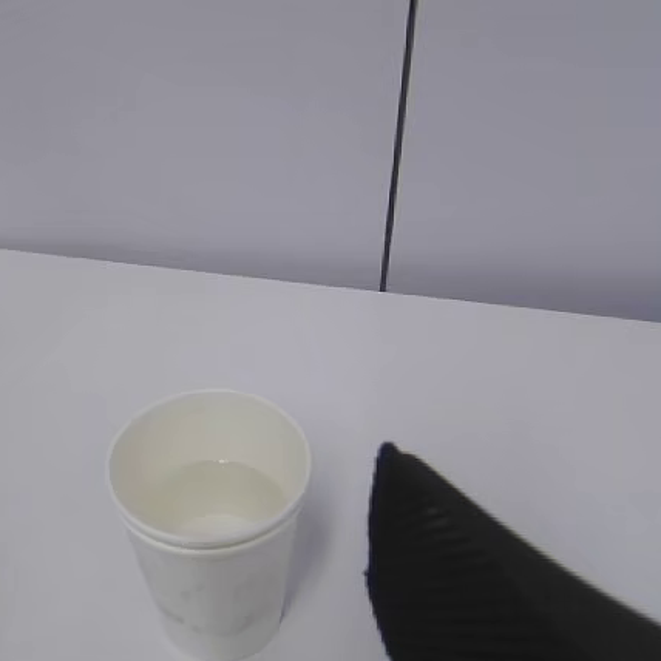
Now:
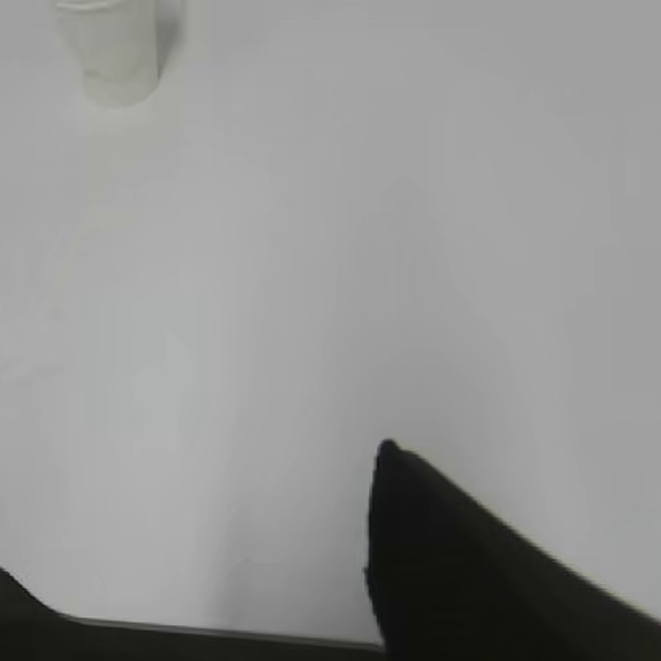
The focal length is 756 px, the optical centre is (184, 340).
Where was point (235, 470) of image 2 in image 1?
out of view
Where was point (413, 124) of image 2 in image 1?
out of view
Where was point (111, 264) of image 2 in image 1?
out of view
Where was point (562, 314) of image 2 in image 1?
out of view
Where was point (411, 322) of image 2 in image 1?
out of view
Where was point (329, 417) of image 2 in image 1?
out of view
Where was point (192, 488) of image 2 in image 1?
out of view
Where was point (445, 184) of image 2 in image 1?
out of view
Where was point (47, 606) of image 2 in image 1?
out of view
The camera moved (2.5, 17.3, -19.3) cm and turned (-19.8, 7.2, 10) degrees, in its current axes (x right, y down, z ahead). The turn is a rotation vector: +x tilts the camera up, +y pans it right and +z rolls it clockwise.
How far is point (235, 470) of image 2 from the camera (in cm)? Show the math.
Same point in image 1: out of view, so can't triangulate
Estimated depth ≈ 37.6 cm
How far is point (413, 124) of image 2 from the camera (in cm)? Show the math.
Same point in image 1: out of view, so can't triangulate
Estimated depth ≈ 47.9 cm
